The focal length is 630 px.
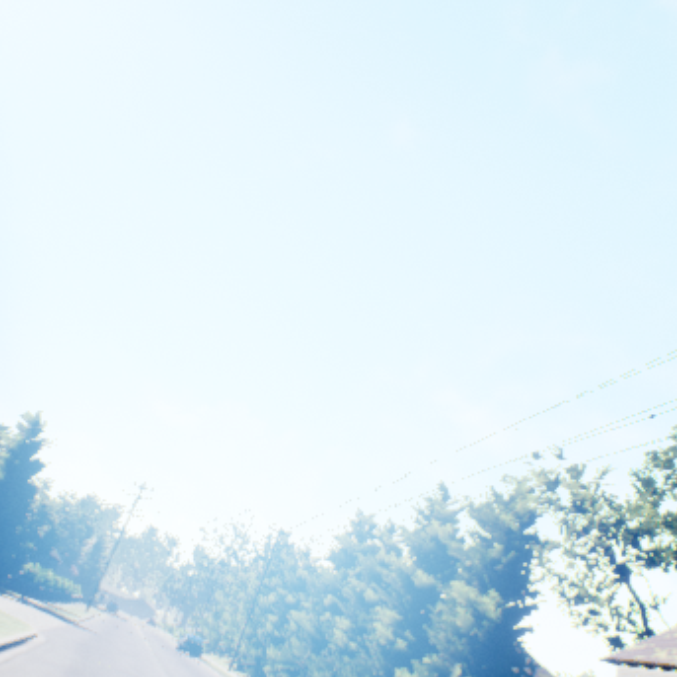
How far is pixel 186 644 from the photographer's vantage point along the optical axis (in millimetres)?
47985

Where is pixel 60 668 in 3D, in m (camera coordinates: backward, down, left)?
(-12.01, 7.07, 5.94)

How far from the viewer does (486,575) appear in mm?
22586

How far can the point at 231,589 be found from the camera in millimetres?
70787

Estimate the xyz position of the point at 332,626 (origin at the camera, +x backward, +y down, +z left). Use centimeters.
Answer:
(-3123, 1505, 40)

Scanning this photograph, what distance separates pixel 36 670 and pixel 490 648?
51.3ft

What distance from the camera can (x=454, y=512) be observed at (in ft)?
96.2

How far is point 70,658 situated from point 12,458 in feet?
75.2

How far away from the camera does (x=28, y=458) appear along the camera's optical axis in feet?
115

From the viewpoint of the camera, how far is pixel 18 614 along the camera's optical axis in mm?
19746

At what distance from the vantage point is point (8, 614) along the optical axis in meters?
17.7

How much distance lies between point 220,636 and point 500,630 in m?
50.8

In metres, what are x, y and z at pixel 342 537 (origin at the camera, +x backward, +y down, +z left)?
(-37.91, 12.48, -0.07)

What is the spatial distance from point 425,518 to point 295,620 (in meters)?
16.8

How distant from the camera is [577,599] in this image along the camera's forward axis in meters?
46.1

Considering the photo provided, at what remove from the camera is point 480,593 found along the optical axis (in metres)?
22.6
